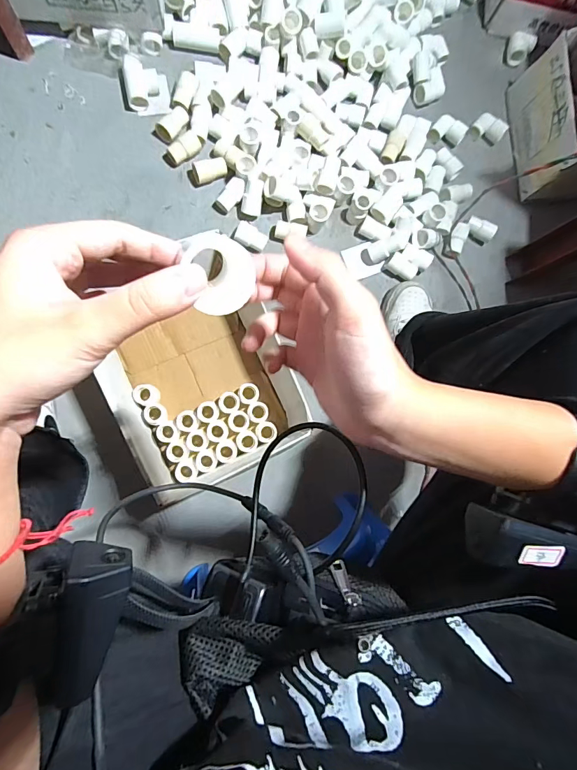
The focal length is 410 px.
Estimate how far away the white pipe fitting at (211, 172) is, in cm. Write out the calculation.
Opposite edges: (189, 176), (227, 165)
Real size ≈ 6.3 cm
Size in the image = √((227 - 189)² + (176 - 165)²) = 40 px
Distance = focal length × real size / size in the image = 410 × 6.3 / 40 = 64.6 cm
